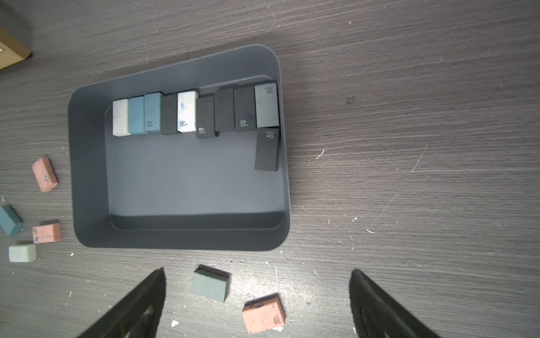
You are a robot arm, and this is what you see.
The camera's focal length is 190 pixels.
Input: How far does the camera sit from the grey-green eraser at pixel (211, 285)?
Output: Depth: 22.9 cm.
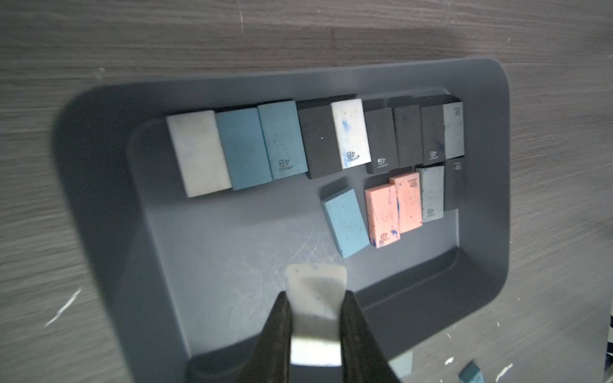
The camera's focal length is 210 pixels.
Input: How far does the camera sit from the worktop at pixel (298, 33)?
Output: Depth: 14.6 cm.
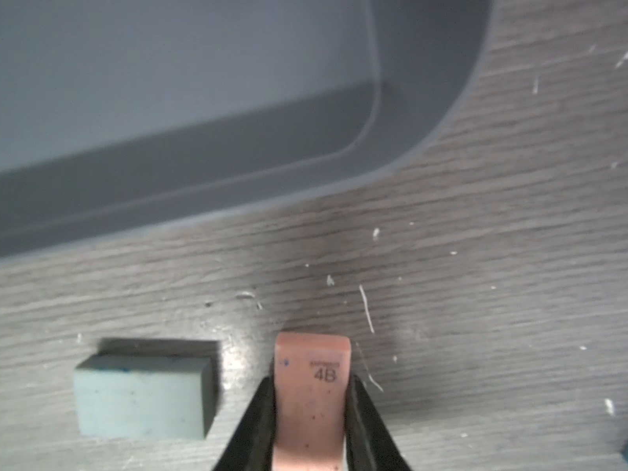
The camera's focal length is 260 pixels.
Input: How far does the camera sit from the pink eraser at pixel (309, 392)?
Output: Depth: 8.3 cm.
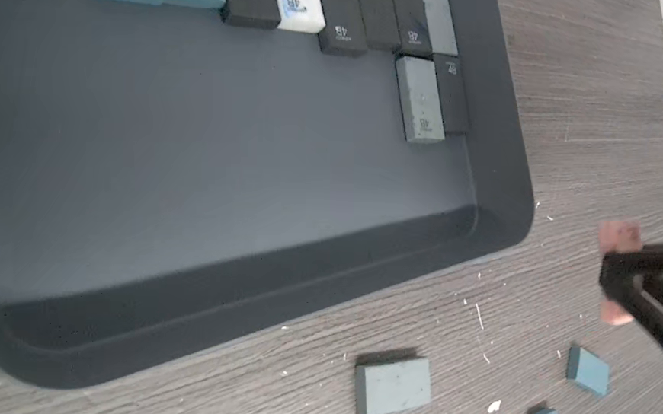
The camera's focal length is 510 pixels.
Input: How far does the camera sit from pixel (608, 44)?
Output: Depth: 48.0 cm.
